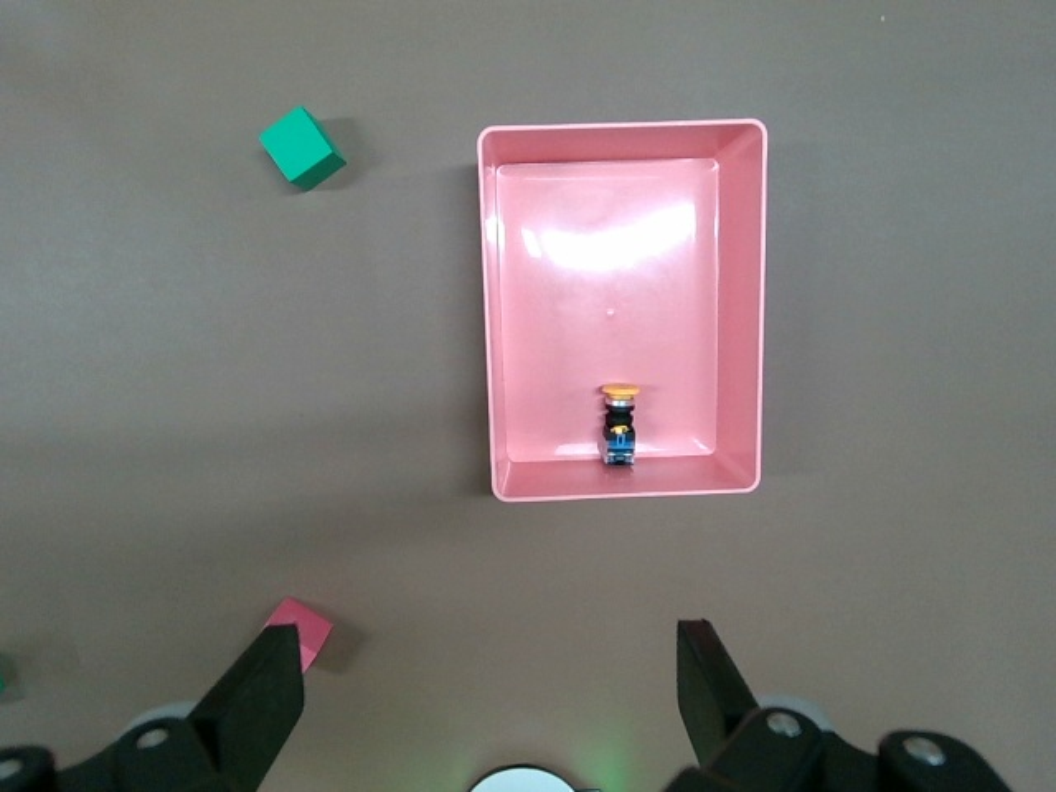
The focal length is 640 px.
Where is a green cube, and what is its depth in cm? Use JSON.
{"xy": [299, 144], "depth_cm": 56.9}
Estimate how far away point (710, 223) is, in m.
0.629
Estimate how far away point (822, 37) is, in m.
0.601
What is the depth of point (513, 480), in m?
0.618
